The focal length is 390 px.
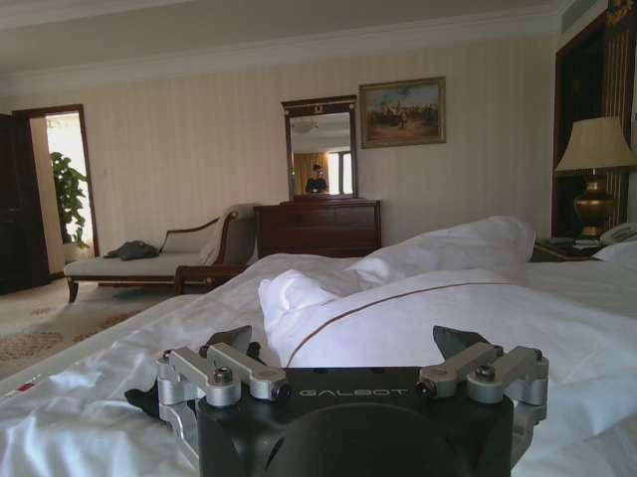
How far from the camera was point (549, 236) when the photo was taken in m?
3.447

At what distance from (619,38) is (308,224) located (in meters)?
2.425

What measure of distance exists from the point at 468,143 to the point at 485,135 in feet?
0.509

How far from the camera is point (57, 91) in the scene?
418.4cm

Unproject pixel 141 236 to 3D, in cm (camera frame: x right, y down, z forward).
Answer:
(-192.3, -8.5, 420.3)

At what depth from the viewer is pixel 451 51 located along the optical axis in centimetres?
342.2

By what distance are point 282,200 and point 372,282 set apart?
3.128 metres

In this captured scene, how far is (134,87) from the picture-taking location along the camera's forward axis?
4015 mm

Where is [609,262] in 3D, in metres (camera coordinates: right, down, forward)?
(1.257, 0.083, 1.698)

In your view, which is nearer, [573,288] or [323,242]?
[573,288]

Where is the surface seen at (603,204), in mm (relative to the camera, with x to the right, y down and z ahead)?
(1603, -226, 2210)

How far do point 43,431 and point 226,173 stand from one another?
3.573 metres

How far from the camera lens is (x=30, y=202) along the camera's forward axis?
170.26 inches

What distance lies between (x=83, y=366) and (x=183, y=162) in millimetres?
3522

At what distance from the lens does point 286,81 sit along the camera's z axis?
12.225 ft

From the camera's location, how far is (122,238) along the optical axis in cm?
424.7

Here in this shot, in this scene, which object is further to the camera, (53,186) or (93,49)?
(53,186)

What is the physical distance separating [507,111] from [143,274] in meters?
3.492

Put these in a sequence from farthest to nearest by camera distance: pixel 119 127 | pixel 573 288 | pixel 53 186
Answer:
pixel 53 186, pixel 119 127, pixel 573 288

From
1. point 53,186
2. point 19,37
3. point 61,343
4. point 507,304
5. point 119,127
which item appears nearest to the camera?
point 507,304

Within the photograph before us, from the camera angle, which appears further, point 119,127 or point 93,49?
point 119,127

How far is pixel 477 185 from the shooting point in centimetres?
351.9

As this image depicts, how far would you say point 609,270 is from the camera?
62.20 inches
